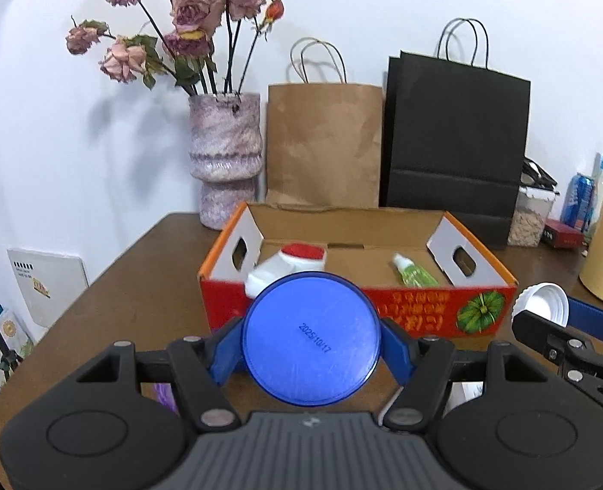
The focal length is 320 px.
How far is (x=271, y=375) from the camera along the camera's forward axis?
12.9cm

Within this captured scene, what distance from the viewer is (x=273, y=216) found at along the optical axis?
495 mm

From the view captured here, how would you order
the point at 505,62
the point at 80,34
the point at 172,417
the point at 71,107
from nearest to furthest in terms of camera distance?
the point at 172,417 < the point at 80,34 < the point at 505,62 < the point at 71,107

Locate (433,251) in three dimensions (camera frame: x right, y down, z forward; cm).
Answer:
(21.2, 1.1, 48.6)

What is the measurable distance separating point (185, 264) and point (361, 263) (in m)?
0.26

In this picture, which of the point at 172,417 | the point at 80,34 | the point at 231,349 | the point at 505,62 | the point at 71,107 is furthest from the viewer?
the point at 71,107

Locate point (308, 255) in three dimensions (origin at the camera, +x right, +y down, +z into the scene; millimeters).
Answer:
(8, 12, 356)

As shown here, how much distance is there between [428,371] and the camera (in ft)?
0.26

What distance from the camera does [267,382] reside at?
127 millimetres

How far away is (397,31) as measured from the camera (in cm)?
48.6

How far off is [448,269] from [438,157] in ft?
0.61

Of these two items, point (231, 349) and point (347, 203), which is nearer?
point (231, 349)

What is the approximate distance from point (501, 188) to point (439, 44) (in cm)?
29.6

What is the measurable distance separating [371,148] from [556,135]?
0.47m

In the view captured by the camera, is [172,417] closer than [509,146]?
Yes

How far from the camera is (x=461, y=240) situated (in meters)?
0.42

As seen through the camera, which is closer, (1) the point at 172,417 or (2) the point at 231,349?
(1) the point at 172,417

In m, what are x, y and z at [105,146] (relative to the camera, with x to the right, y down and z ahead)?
(-0.459, -0.228, 0.623)

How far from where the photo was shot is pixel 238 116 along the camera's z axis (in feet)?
1.56

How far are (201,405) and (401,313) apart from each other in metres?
0.26

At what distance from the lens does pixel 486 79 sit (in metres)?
0.42

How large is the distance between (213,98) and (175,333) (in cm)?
34.9

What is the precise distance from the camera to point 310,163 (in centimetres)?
54.4
